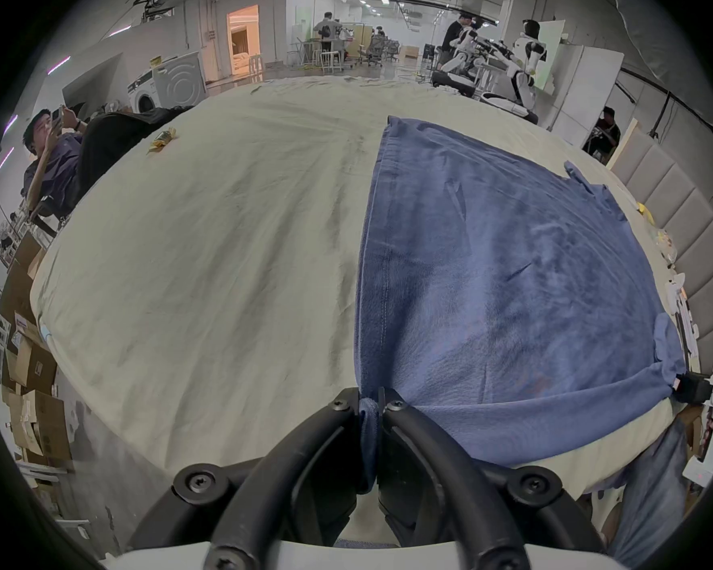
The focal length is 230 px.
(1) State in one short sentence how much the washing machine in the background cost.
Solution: The photo doesn't show what the washing machine cost, so I can't tell.
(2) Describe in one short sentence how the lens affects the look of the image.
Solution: The wide-angle lens bends the scene strongly and leaves the corners dark.
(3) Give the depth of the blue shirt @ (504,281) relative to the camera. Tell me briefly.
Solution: 0.169m from the camera.
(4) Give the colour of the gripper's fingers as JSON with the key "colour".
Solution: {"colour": "black"}
